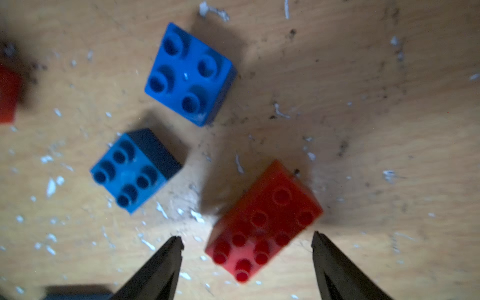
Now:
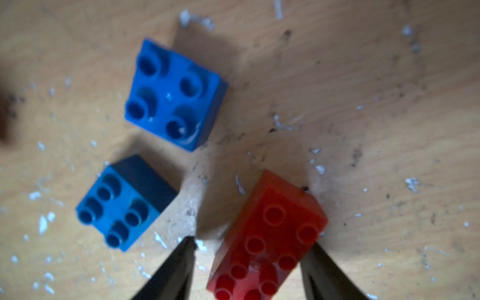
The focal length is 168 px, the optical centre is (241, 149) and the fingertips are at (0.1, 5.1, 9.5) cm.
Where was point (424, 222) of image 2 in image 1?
[397, 210]
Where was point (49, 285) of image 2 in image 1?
[51, 246]
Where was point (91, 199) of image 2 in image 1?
[106, 162]
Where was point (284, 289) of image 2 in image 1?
[273, 263]
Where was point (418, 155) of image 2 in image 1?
[395, 150]
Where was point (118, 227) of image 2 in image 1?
[129, 189]
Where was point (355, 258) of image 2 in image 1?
[335, 239]
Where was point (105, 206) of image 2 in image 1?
[118, 169]
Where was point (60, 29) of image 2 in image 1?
[88, 6]
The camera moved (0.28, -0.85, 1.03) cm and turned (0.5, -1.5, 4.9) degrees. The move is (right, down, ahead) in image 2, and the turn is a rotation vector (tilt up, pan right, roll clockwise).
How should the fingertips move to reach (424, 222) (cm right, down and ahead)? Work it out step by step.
In image 1: (397, 210)
Lens distortion: small
Corrected for the turn = (397, 210) rotated by (-0.5, 1.5, -4.9) degrees = (411, 199)
Parallax in y = 199 − 222 = -23 px
Pixels from centre = 199 − 149 = 50 px
Depth = (focal length × move down − pixels from centre × move ahead) / parallax = (168 × (-0.85) − 50 × 1.03) / (-23) = (-142.8 − 51.5) / (-23) = -194.3 / (-23) = 8.4 cm
Right of the camera ≈ 9.2 cm
Down from the camera ≈ 3.4 cm
From the fingertips = (right, down, depth) − fingertips = (9.2, 3.4, 8.4) − (0.1, 5.1, 9.5) = (9.1, -1.7, -1.1) cm
Between the fingers? no
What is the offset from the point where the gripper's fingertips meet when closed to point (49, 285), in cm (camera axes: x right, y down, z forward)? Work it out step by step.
In image 1: (51, 246)
Lens distortion: small, but non-square pixels can throw off triangulation
Estimated depth ≈ 12.0 cm
Right of the camera ≈ -13.7 cm
Down from the camera ≈ 9.1 cm
From the fingertips = (right, down, depth) − fingertips = (-13.7, 9.1, 12.0) − (0.1, 5.1, 9.5) = (-13.8, 4.0, 2.5) cm
Between the fingers? no
